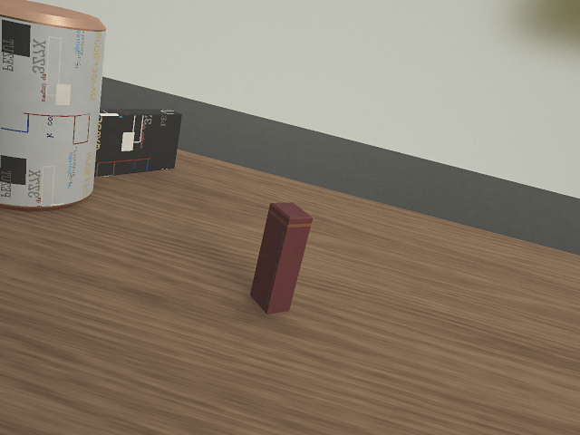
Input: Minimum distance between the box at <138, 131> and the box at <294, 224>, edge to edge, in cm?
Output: Around 17.0 cm
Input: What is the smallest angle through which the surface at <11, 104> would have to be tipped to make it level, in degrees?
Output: Around 90°
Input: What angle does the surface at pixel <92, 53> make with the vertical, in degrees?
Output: Around 0°
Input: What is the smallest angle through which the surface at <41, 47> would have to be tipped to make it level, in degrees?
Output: Around 90°
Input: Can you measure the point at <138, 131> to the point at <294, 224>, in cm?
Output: Around 19.6 cm
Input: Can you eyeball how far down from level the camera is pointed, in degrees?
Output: Around 21°
